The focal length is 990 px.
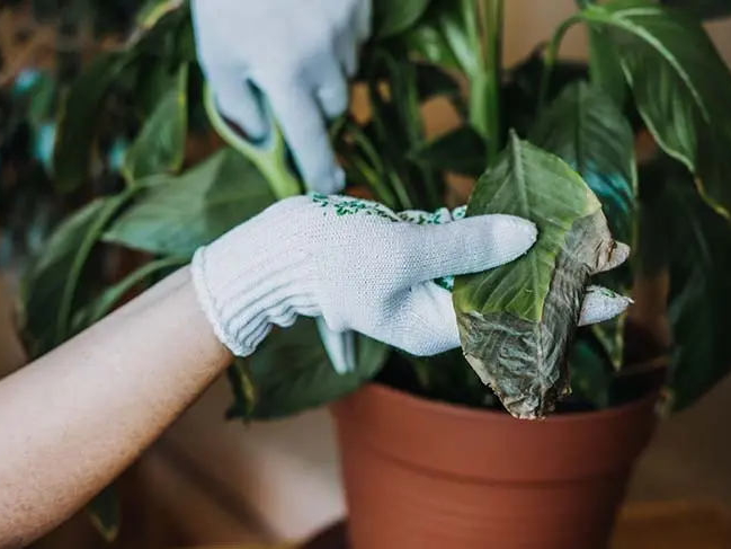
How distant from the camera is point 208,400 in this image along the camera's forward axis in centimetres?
150

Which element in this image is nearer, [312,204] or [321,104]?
[312,204]

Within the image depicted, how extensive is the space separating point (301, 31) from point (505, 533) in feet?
1.24

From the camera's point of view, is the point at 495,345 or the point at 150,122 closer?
the point at 495,345

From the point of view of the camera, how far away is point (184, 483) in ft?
5.17

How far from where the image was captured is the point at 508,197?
54 cm

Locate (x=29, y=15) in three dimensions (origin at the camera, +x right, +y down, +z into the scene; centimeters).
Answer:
(-45, -35, 133)

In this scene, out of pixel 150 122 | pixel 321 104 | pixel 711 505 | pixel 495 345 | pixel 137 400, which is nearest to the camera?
pixel 495 345

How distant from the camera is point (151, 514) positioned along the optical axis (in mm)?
1573

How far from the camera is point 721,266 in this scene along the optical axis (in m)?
0.73

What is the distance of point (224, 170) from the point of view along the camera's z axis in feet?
2.45

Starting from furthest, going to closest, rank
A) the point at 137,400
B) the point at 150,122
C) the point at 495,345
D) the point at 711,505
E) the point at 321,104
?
the point at 711,505 → the point at 150,122 → the point at 321,104 → the point at 137,400 → the point at 495,345

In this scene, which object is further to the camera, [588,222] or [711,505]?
[711,505]

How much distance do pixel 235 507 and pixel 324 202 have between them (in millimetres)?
1047

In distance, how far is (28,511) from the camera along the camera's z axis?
57cm

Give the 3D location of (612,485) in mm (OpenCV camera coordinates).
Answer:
(184, 157, 739)

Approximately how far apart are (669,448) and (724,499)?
108 mm

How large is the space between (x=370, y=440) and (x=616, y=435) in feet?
0.59

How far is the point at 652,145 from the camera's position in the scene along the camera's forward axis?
127cm

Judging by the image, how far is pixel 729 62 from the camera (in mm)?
1210

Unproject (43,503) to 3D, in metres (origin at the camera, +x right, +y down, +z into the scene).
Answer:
(-0.19, 0.13, 0.57)

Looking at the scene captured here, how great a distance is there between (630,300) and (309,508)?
934 millimetres

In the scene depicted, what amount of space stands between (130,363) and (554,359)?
0.81 feet
